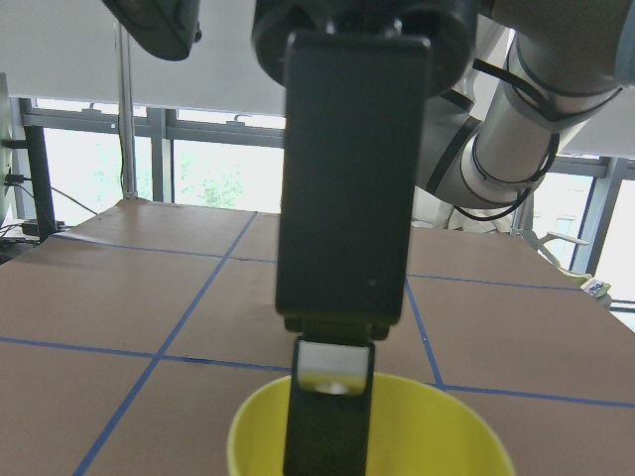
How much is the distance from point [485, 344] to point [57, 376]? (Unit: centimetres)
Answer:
64.1
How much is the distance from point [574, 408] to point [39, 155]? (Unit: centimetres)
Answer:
122.1
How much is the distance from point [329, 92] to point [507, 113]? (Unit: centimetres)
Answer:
32.7
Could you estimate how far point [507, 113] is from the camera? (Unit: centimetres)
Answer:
38.1
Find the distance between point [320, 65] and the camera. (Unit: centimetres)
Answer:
10.1
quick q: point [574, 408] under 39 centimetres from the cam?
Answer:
no
